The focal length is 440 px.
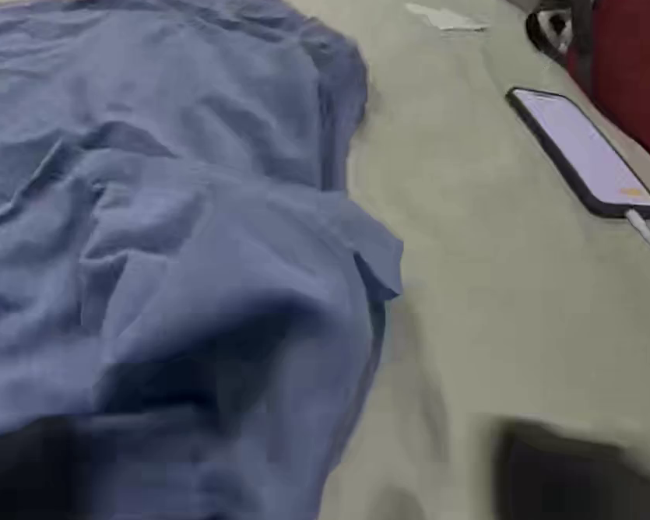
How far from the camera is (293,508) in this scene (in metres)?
0.10

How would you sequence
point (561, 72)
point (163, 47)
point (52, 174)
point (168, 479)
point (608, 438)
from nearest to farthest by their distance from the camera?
point (168, 479) < point (608, 438) < point (52, 174) < point (163, 47) < point (561, 72)

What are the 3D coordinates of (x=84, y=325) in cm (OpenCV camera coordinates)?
(-7.9, 2.3, 13.3)

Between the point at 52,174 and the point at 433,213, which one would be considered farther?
the point at 433,213

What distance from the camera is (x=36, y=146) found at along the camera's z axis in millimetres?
184

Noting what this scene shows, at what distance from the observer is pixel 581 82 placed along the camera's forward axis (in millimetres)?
430

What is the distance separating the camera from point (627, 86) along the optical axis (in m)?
0.38

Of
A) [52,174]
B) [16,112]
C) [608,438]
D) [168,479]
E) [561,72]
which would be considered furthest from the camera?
[561,72]

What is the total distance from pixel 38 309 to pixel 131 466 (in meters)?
0.07

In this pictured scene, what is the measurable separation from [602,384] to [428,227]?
0.11m

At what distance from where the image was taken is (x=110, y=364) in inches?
4.19

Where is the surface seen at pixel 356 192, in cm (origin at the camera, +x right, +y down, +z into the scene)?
(1.6, -3.5, 22.7)

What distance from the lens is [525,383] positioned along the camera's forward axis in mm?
165

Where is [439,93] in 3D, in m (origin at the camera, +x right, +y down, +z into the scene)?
(0.095, -0.133, 0.337)

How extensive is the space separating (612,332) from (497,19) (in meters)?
0.59

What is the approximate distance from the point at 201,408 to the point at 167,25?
1.027 ft

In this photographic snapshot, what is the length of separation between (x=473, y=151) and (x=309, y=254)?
0.666ft

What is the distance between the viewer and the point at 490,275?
0.20 meters

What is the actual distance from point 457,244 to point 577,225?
0.319ft

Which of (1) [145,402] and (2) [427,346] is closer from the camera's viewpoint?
(1) [145,402]

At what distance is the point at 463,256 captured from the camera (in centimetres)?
21.0

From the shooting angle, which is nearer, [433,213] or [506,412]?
[506,412]

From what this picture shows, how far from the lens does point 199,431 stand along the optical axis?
0.376 feet
